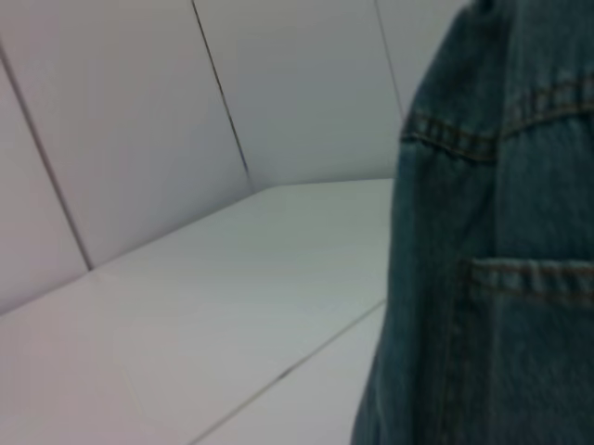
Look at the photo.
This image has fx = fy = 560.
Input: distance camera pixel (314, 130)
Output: 38.0 in.
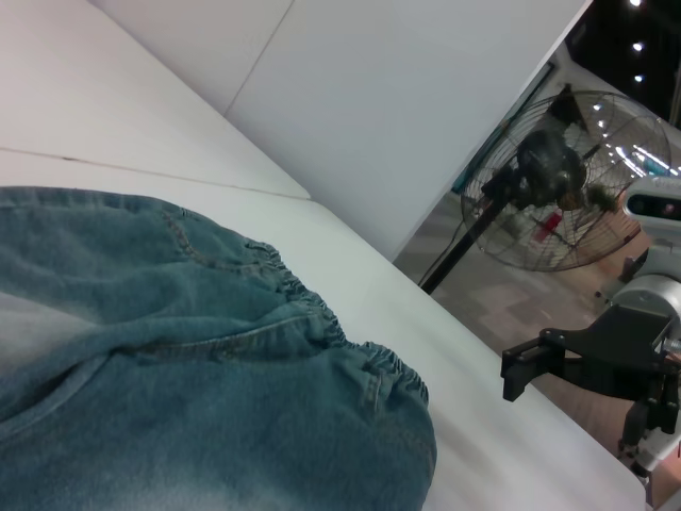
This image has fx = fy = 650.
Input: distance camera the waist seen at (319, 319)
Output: 20.1 in.
